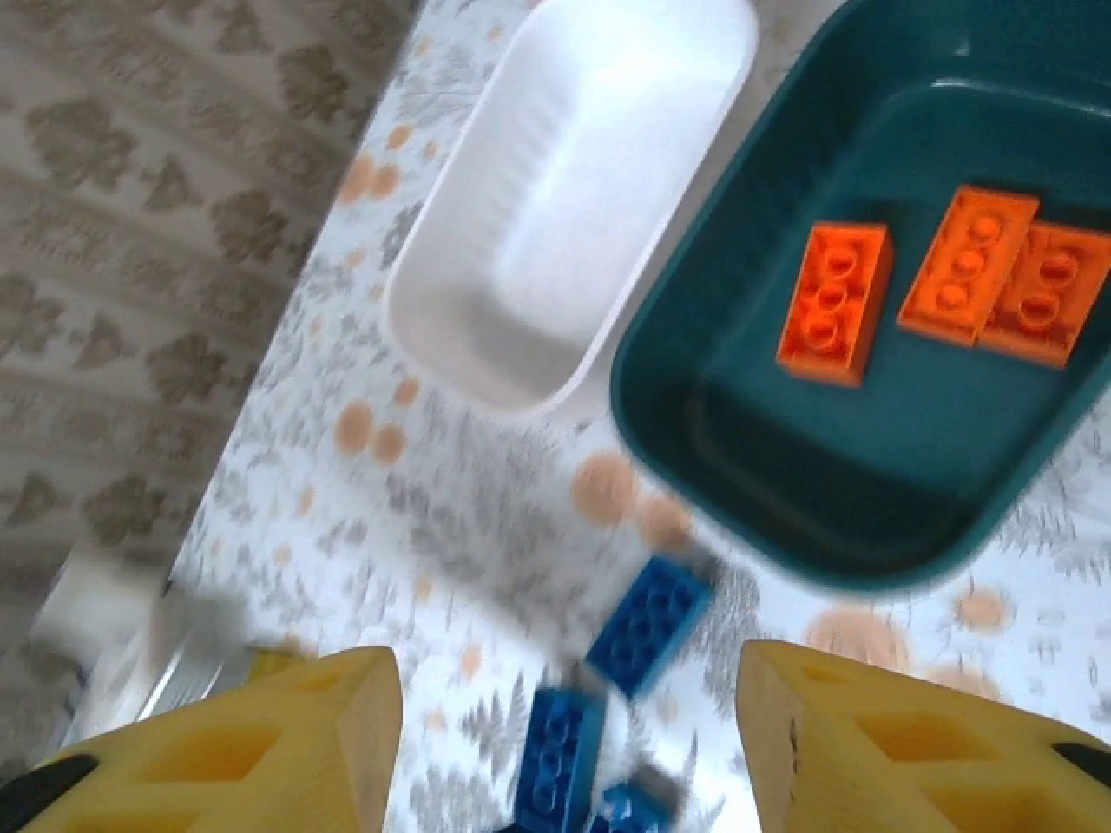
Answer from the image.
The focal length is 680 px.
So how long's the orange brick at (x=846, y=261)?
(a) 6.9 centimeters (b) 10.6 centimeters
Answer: a
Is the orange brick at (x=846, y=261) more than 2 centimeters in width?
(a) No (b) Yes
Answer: b
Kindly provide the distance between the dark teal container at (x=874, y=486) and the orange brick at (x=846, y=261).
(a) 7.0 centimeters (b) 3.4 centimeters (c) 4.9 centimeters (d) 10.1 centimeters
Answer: d
